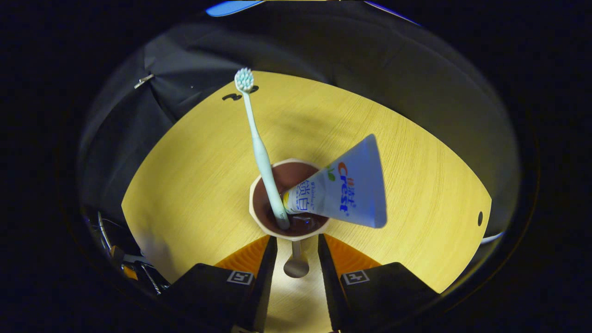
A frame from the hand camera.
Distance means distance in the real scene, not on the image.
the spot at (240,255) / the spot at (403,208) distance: 25 centimetres
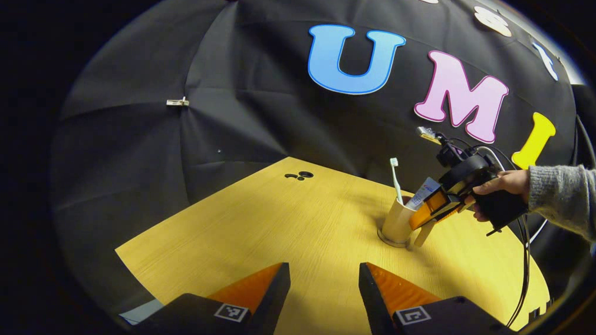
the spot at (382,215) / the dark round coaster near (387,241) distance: 13 centimetres
